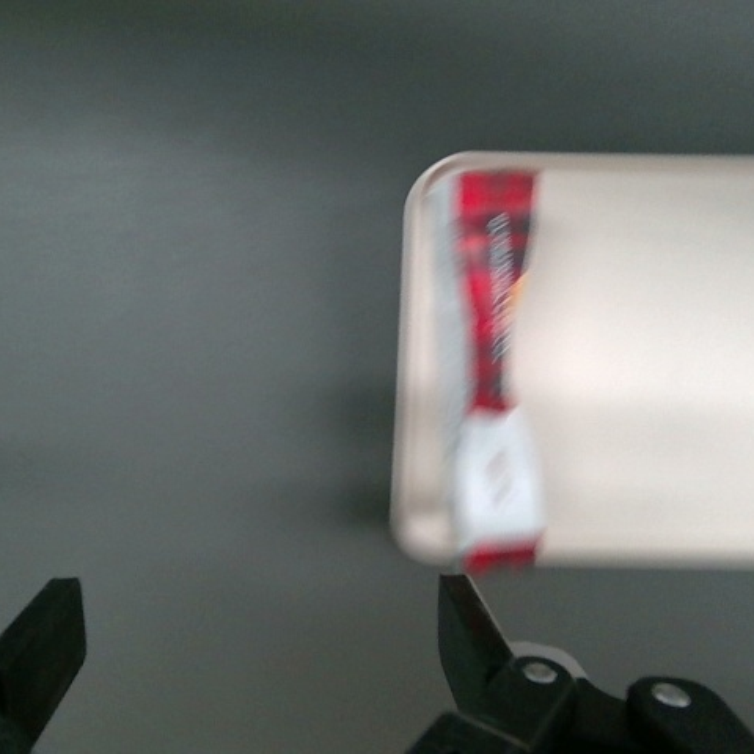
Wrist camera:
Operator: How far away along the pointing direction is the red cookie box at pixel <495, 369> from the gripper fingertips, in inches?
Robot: The red cookie box at pixel <495, 369>: 7.4 inches.
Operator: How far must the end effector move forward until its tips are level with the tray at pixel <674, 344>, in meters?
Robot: About 0.221 meters.
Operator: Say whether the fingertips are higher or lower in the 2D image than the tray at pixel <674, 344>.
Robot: The fingertips are lower in the 2D image.
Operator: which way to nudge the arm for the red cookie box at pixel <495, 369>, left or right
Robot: For the red cookie box at pixel <495, 369>, it's right.
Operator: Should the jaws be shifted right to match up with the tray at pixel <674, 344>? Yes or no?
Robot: Yes.
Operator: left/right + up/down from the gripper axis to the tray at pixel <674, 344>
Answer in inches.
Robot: To line the gripper up with the tray at pixel <674, 344> in its own frame, it should move 9.6 inches right and 1.6 inches up.
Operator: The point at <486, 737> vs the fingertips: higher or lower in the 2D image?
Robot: The point at <486, 737> is lower in the 2D image.
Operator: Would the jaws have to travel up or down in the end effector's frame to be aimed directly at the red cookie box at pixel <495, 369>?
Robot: For pointing at the red cookie box at pixel <495, 369>, the required vertical shift in the gripper's frame is up.
